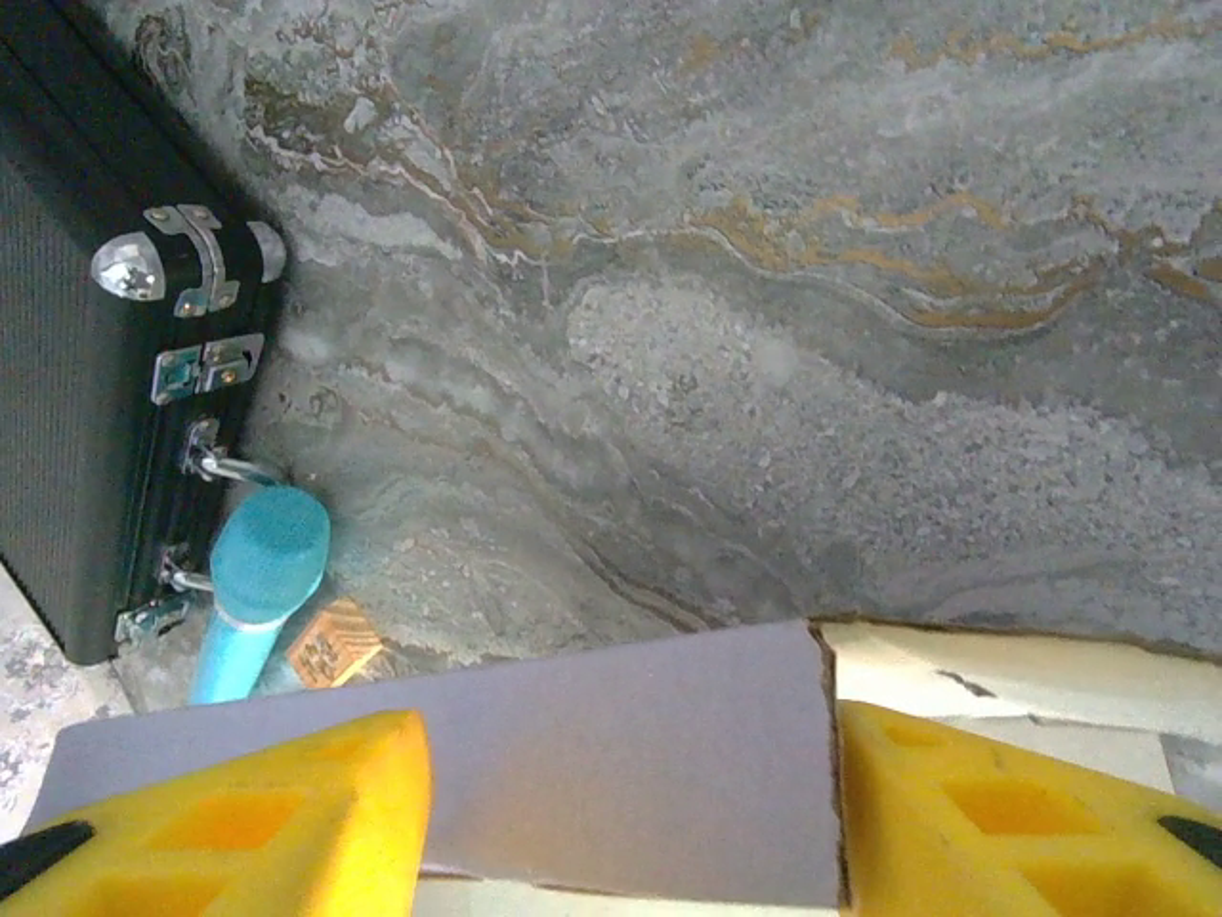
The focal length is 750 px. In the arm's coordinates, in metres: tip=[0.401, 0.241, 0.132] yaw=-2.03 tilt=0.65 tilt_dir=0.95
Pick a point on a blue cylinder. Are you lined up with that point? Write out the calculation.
Blue cylinder: pixel (270, 554)
Going straight down, the gripper lands at: (622, 741)
Gap right in the image ≈ -0.223 m
Gap up in the image ≈ -0.067 m (measured in the arm's xy plane; from this camera angle, the point appears above the landing spot)
Image right, in the arm's axes = (cos(yaw), sin(yaw)) = (cos(-2.03), sin(-2.03)) = (-0.443, -0.896)
Image up, in the arm's axes = (-sin(yaw), cos(yaw)) = (0.896, -0.443)
Move = gap right × image right + gap up × image up = -0.223 × (-0.443, -0.896) + (-0.067) × (0.896, -0.443) = (0.039, 0.229) m
Goal = tip + move = (0.401, 0.241) + (0.039, 0.229) = (0.440, 0.470) m
Distance to move = √(0.039² + 0.229²) = 0.232 m
Lined up (within 0.02 m)? 0.232 ≥ 0.02, so no
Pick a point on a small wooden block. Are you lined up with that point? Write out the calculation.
Small wooden block: pixel (340, 640)
Going straight down, the gripper lands at: (622, 741)
Gap right in the image ≈ -0.225 m
Gap up in the image ≈ -0.120 m (measured in the arm's xy plane; from this camera angle, the point appears above the landing spot)
Image right, in the arm's axes = (cos(yaw), sin(yaw)) = (cos(-2.03), sin(-2.03)) = (-0.443, -0.896)
Image up, in the arm's axes = (-sin(yaw), cos(yaw)) = (0.896, -0.443)
Move = gap right × image right + gap up × image up = -0.225 × (-0.443, -0.896) + (-0.120) × (0.896, -0.443) = (-0.008, 0.255) m
Goal = tip + move = (0.401, 0.241) + (-0.008, 0.255) = (0.393, 0.496) m
Distance to move = √((-0.008)² + 0.255²) = 0.255 m
Lined up (within 0.02 m)? 0.255 ≥ 0.02, so no
